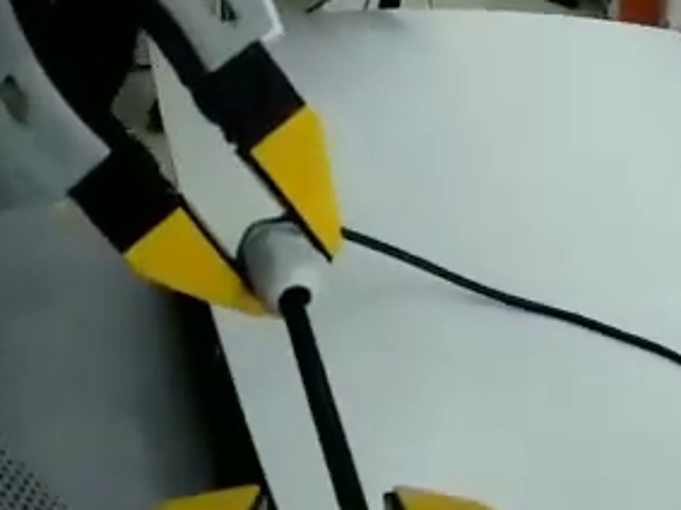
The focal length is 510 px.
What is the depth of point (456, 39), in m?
0.576
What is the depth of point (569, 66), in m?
0.579
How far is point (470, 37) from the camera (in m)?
0.588
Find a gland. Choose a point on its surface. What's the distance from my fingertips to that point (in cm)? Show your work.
Where the fingertips would meet: at (346, 499), depth ~ 12.5 cm
Gland: at (275, 258), depth ~ 13.6 cm
Forward = object depth - fingertip depth = 13.6 - 12.5 = 1.1 cm
Right of the fingertips ~ -1.9 cm
Down from the fingertips ~ -6.4 cm
Total distance = sqrt(forward**2 + right**2 + down**2) = sqrt(1.1**2 + (-1.9)**2 + (-6.4)**2) = 6.8 cm
